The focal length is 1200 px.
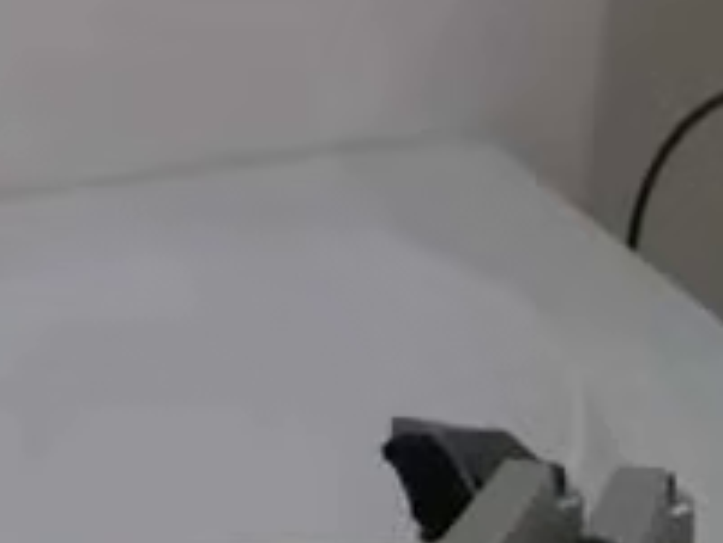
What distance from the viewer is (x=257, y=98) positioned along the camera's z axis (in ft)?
2.510

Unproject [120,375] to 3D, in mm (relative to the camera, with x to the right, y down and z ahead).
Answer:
(-105, 46, 514)

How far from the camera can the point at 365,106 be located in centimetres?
78.7

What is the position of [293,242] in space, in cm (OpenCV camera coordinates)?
(-3.6, -1.4, 60.4)

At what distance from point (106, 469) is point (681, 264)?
0.487 metres

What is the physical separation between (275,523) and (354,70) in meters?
0.411

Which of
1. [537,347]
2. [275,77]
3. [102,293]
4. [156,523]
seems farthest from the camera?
[275,77]

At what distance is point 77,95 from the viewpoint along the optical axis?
2.398 feet

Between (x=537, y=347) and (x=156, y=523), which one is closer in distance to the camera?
(x=156, y=523)

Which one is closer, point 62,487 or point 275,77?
point 62,487

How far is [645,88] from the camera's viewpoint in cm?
82.8

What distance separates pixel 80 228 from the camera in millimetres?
691

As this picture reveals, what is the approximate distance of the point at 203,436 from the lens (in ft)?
1.555

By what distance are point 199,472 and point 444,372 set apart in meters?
0.109

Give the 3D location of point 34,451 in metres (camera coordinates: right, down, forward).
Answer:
(-0.128, 0.071, 0.458)

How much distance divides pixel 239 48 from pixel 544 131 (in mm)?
215

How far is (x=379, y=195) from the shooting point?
72.6 cm

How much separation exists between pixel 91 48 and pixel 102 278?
0.210 m

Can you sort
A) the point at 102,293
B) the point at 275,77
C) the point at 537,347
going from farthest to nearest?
the point at 275,77 → the point at 102,293 → the point at 537,347

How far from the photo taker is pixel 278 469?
1.493 ft

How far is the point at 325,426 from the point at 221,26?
340 mm

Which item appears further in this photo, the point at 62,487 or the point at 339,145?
the point at 339,145

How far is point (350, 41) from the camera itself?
76.4 centimetres
